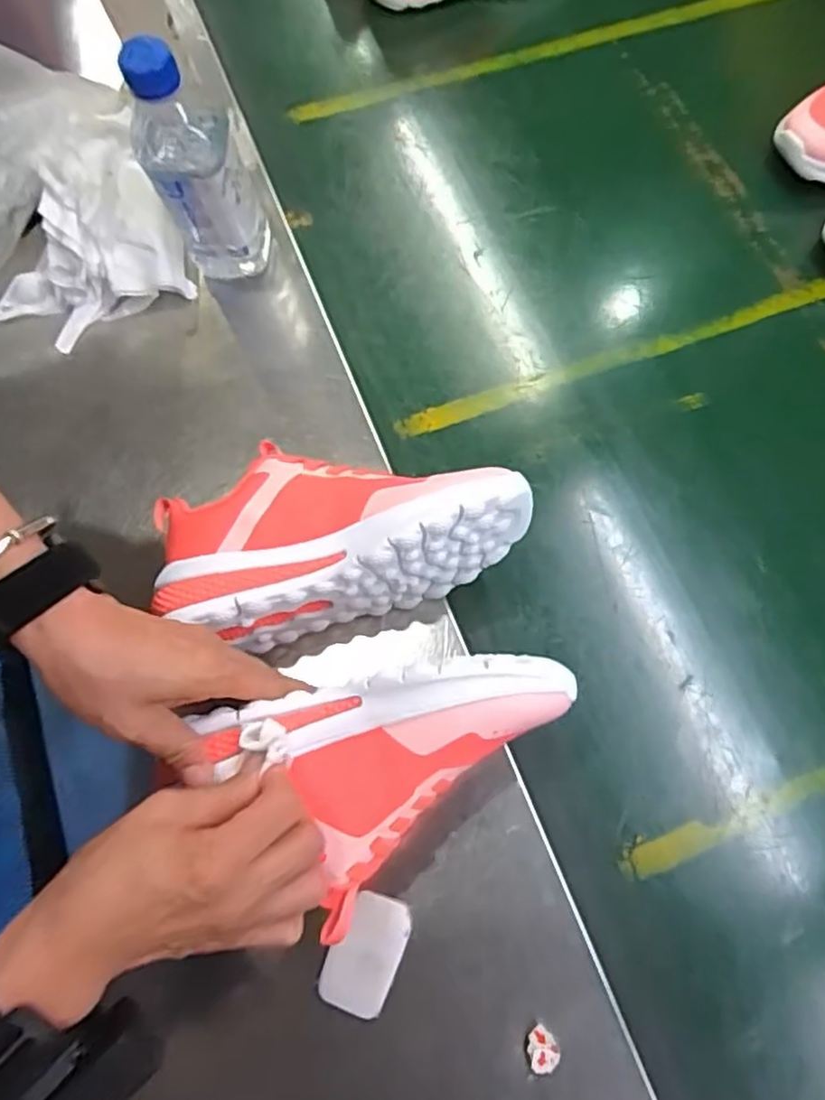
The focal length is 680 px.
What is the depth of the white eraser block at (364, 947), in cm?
39.1
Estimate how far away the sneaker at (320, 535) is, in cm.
43.2
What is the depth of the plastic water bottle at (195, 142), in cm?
48.3
